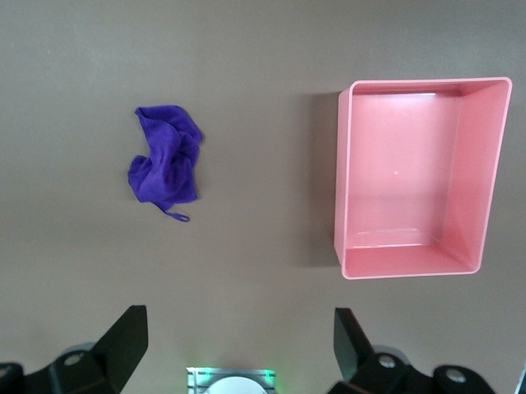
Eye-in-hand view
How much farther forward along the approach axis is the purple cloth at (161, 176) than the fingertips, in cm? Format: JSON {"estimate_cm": 36.2}
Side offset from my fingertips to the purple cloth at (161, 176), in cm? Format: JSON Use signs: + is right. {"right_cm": -15.4}
